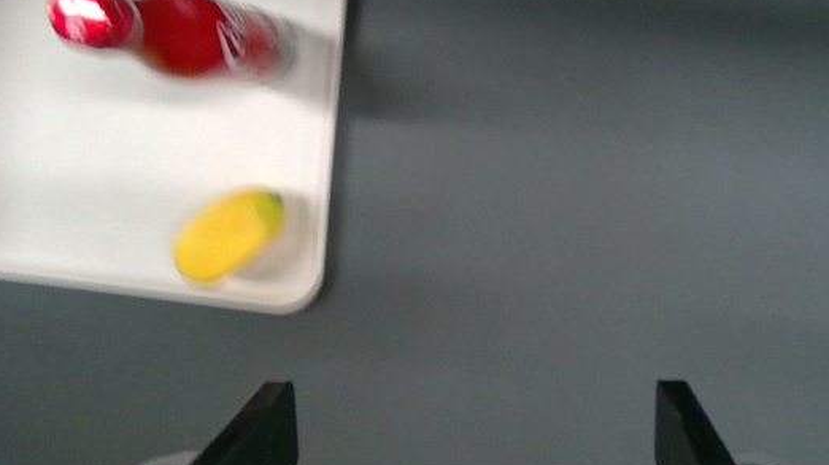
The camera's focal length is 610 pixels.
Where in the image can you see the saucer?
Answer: I don't see any saucer in this image.
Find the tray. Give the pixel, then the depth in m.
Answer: <88, 167>, 0.45 m
